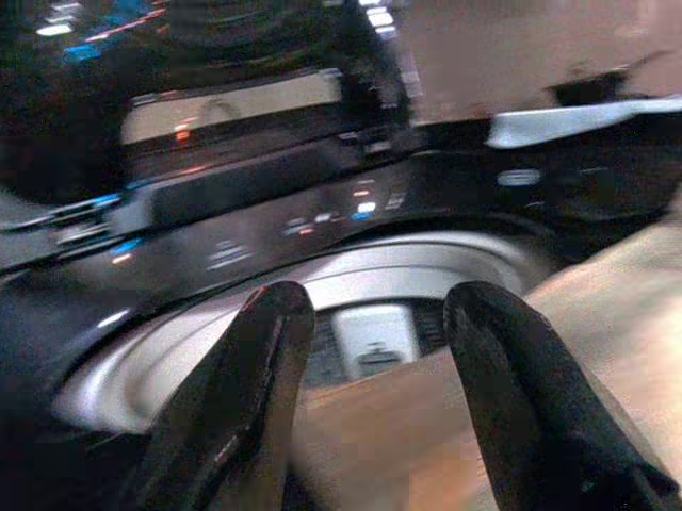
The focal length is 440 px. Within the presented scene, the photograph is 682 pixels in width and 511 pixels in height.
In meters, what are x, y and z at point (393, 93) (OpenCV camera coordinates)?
(0.063, -0.210, 0.550)

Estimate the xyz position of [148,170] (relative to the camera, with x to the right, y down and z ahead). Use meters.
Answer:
(-0.196, -0.088, 0.434)

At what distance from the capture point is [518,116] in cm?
45.1

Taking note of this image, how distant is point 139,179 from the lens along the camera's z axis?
43.2cm

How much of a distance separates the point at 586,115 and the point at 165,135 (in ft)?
1.31

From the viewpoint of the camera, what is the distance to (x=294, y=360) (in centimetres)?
8.8

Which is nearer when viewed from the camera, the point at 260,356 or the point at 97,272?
the point at 260,356

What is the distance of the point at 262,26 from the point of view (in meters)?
0.45

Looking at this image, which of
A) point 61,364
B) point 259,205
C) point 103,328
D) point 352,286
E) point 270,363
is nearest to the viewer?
point 270,363

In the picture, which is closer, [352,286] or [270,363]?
[270,363]

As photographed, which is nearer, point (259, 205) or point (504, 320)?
point (504, 320)

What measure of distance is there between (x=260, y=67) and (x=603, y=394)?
0.47 m

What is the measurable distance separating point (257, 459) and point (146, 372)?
17.22 inches

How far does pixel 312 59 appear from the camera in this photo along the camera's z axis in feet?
1.59

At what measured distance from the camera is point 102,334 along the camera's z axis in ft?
1.35

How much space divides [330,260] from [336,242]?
0.156 feet

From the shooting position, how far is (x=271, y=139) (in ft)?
1.62

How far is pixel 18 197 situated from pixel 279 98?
269 mm

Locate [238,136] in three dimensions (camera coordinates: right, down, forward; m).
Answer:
(-0.116, -0.133, 0.475)

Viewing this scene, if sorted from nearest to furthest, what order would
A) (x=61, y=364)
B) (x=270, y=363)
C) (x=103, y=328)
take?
(x=270, y=363)
(x=61, y=364)
(x=103, y=328)

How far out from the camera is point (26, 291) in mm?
375

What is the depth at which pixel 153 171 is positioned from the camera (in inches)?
17.25

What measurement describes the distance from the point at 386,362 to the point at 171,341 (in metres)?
0.33
